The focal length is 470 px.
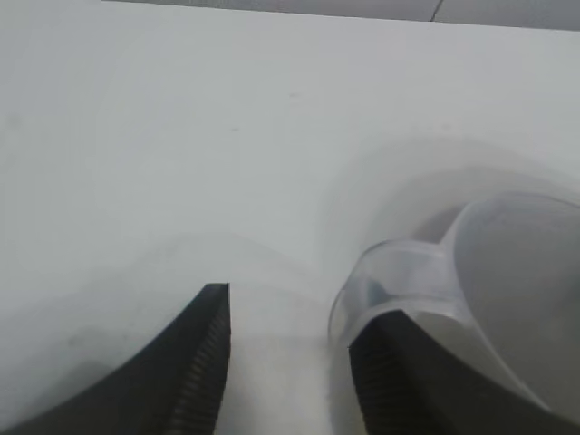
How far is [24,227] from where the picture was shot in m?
0.185

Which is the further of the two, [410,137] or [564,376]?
[410,137]

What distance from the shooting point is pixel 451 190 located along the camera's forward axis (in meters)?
0.264

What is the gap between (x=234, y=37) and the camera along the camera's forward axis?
1.090 ft

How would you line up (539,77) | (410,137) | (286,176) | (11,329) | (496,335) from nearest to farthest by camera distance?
(11,329) < (496,335) < (286,176) < (410,137) < (539,77)

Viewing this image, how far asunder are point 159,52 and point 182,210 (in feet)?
0.444

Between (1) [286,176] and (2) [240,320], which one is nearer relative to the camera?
(2) [240,320]

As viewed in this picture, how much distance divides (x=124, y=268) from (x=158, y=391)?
119mm

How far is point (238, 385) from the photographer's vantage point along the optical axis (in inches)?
6.32

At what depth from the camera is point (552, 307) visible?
21.0 centimetres

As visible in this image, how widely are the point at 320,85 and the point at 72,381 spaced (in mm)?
230

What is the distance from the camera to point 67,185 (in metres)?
0.204

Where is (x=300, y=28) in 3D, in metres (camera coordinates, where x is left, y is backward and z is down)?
(-0.004, -0.367, -0.138)

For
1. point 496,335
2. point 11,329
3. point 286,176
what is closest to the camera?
point 11,329

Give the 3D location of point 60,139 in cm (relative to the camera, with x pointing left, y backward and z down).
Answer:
(11.1, -22.2, -3.1)

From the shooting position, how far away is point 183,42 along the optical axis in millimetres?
311

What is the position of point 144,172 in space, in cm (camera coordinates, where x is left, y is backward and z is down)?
(7.1, -22.0, -1.5)

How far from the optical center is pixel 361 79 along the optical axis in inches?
13.10

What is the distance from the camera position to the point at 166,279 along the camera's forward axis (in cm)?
18.3

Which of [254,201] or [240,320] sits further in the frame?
[254,201]

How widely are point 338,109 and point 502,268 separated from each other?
13.9 cm

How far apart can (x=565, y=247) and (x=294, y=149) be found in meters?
0.144

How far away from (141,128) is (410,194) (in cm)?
14.6
